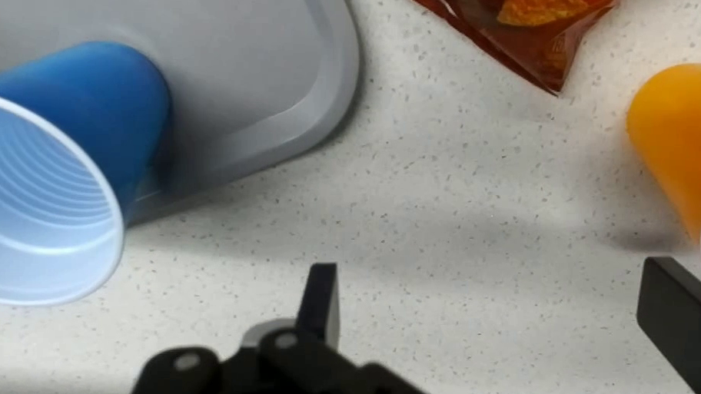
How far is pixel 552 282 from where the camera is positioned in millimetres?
370

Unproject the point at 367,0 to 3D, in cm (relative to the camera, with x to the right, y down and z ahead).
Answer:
(0.9, -9.9, 28.8)

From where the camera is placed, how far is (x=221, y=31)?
11.62 inches

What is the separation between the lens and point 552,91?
11.41 inches

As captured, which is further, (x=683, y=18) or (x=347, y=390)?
(x=683, y=18)

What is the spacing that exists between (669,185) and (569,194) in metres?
0.081

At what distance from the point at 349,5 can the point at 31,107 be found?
15.7 cm

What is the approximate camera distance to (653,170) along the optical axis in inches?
11.21

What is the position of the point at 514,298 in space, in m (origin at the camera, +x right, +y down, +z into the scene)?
(0.113, 0.070, 0.377)

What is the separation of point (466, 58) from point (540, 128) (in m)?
0.061

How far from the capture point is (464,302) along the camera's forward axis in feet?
1.245

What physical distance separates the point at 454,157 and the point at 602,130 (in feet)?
0.282

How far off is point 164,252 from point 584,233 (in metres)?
0.269

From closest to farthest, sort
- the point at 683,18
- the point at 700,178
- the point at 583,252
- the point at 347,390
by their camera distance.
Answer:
the point at 347,390 < the point at 700,178 < the point at 683,18 < the point at 583,252

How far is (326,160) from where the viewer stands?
33.1 centimetres

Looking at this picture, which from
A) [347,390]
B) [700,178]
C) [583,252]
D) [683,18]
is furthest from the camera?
[583,252]

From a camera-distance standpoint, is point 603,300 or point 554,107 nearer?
point 554,107

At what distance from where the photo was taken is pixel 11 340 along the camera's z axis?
1.322 feet

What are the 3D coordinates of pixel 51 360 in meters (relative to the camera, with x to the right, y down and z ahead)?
(-0.213, 0.118, 0.411)

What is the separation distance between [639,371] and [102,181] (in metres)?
0.393

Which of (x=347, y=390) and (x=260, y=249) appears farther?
(x=260, y=249)

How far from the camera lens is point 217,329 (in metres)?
0.395

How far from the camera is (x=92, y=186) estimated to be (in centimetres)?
27.9
